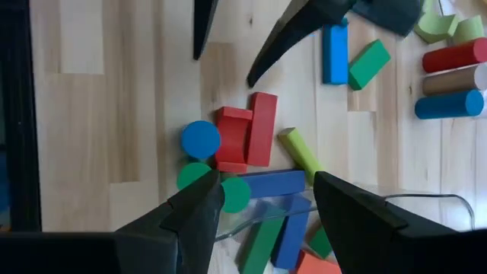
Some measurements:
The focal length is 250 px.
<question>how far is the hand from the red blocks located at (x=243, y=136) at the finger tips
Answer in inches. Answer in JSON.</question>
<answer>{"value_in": 5.4}</answer>
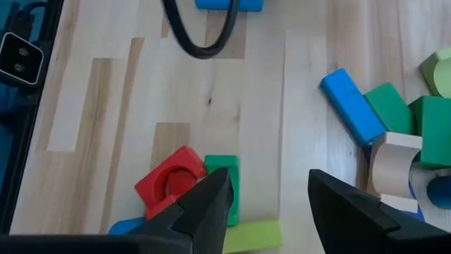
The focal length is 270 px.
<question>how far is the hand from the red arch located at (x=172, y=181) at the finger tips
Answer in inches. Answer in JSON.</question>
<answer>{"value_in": 6.5}</answer>
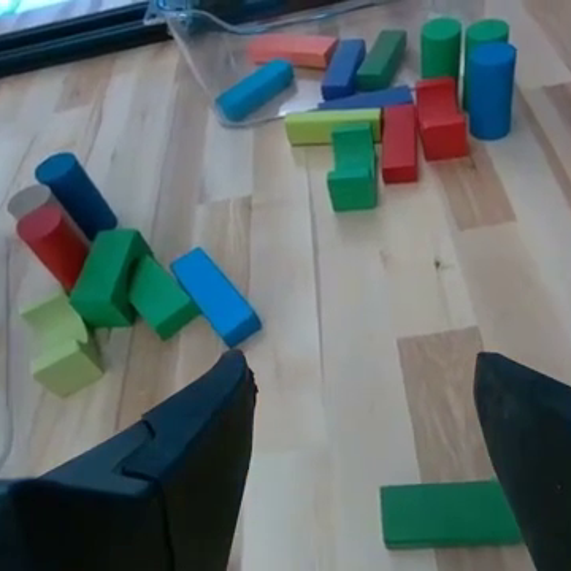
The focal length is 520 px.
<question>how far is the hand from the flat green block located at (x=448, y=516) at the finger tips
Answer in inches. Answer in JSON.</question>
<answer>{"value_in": 5.6}</answer>
